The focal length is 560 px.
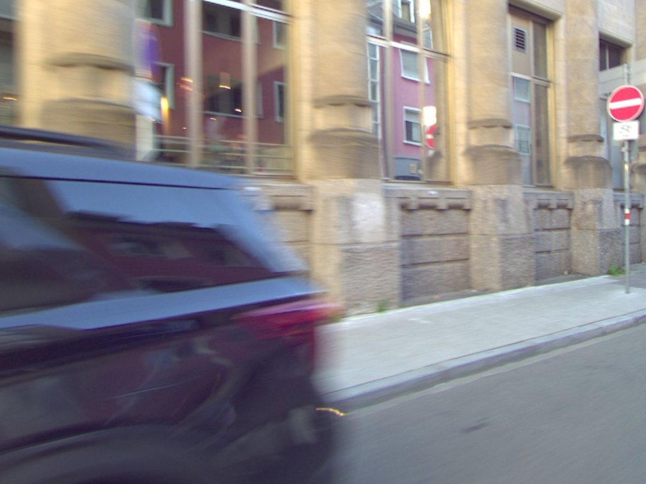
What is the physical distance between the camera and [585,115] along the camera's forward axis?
38.1 feet

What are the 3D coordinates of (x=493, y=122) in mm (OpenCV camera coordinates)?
(2975, -2001, 9533)

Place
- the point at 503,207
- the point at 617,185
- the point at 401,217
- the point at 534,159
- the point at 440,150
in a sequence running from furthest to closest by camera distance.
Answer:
the point at 617,185, the point at 534,159, the point at 440,150, the point at 503,207, the point at 401,217

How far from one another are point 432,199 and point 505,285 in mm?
1923

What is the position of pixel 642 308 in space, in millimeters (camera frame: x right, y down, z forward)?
(4667, 927, 8054)

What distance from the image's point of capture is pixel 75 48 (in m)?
5.58

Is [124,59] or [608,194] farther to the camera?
[608,194]

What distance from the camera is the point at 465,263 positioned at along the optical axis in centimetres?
959

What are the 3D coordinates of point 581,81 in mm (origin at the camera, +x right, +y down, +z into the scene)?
(5545, -3308, 11592)

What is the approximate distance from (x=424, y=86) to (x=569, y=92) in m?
4.26

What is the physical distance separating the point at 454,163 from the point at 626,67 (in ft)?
24.1

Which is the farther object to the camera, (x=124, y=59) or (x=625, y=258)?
(x=625, y=258)

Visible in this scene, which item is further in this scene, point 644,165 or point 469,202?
point 644,165

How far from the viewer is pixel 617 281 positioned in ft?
34.0

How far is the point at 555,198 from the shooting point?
1114cm

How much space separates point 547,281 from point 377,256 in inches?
169

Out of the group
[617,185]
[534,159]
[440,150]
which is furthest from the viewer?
[617,185]

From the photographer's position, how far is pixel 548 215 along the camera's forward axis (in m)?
11.1

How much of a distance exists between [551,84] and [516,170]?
139 inches

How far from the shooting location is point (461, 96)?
9754 mm

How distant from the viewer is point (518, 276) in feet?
31.4

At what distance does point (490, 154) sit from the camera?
9.46 m

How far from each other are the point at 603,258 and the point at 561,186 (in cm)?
169
